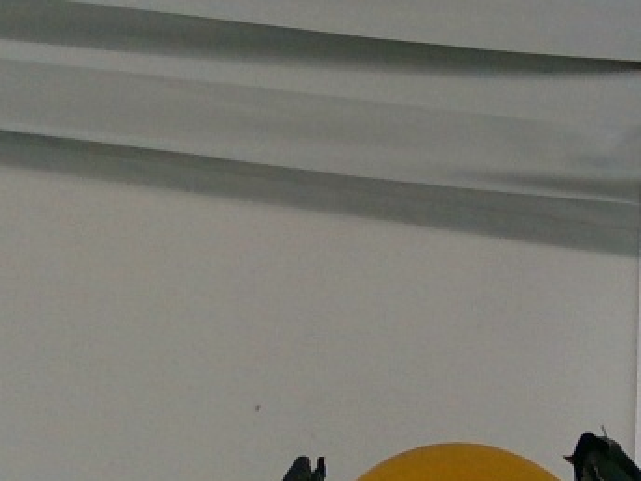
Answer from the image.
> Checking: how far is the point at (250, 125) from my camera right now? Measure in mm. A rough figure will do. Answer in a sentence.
The depth is 817 mm.
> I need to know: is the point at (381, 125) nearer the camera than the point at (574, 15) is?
No
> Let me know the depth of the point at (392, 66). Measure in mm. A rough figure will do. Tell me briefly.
684 mm.
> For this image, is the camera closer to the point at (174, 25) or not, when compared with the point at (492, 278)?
Yes
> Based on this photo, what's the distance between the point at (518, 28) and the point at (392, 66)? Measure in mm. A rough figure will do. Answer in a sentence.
The distance is about 118 mm.
